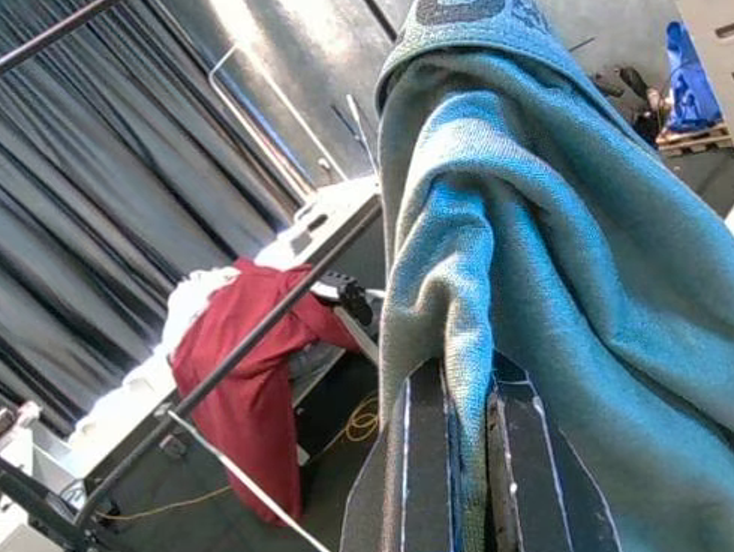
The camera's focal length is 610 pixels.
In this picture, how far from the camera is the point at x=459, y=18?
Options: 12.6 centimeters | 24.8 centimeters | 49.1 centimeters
12.6 centimeters

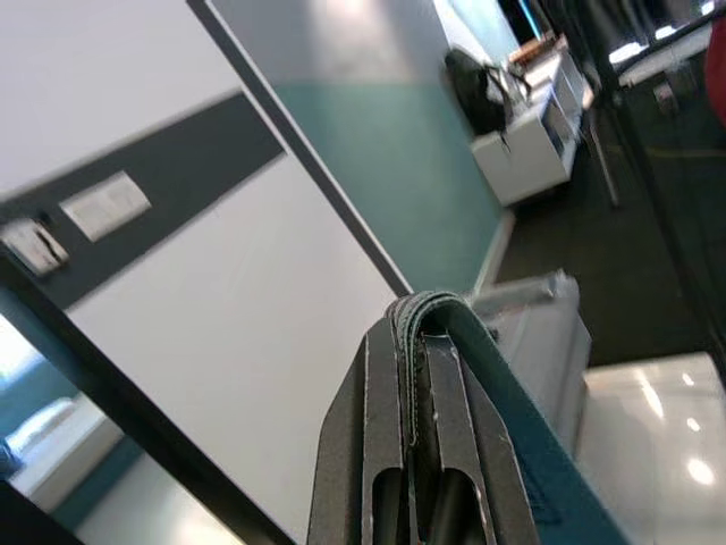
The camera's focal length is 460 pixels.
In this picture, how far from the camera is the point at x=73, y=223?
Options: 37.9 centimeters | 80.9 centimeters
80.9 centimeters

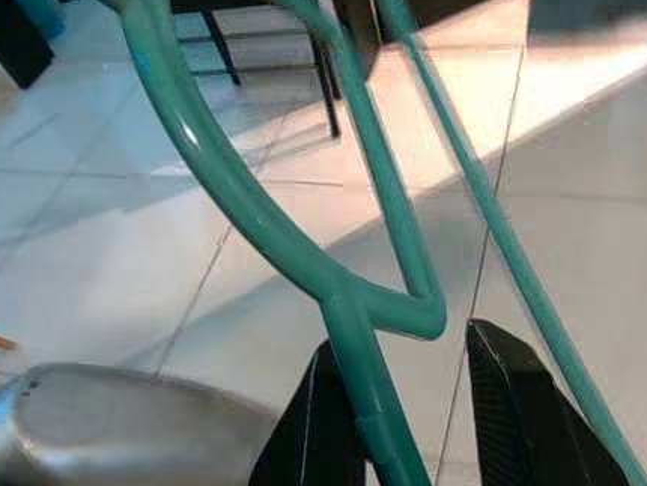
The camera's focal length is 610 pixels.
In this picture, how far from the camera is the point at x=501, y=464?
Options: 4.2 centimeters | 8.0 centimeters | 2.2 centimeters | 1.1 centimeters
8.0 centimeters

